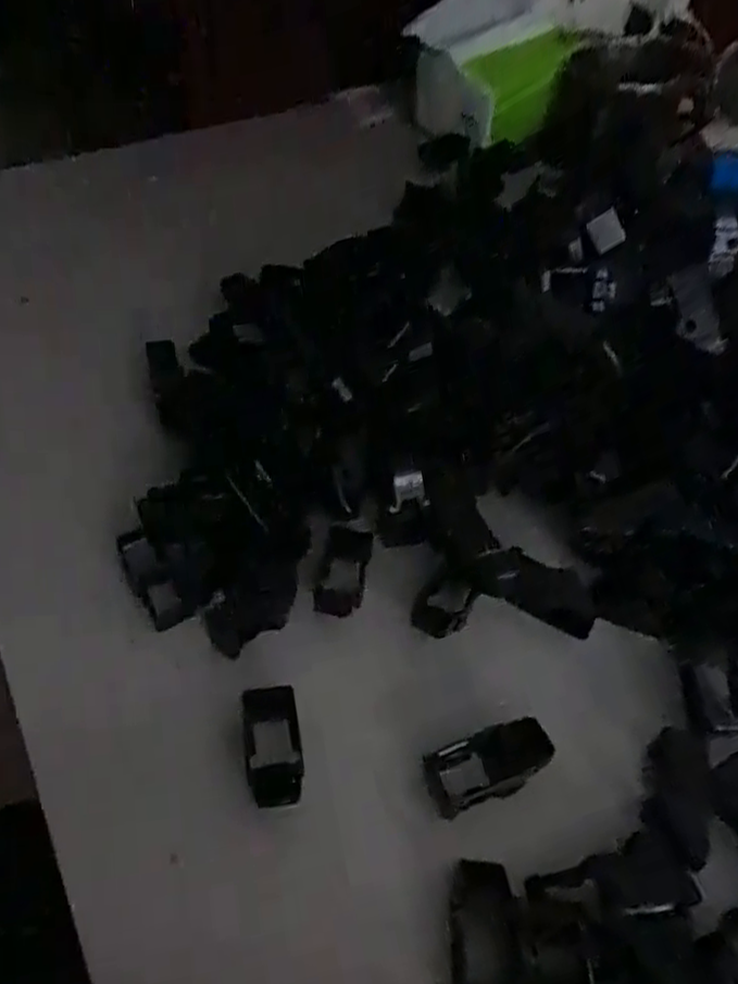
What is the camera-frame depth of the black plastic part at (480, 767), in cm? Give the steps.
Edge pixels: (429, 793), (550, 738)
Real size across the view ≈ 5.2 cm
Size in the image = √((550 - 429)² + (793 - 738)²) = 133 px
Focal length ≈ 810 px
Distance from the camera = focal length · real size / size in the image = 810 · 5.2 / 133 = 31.7 cm
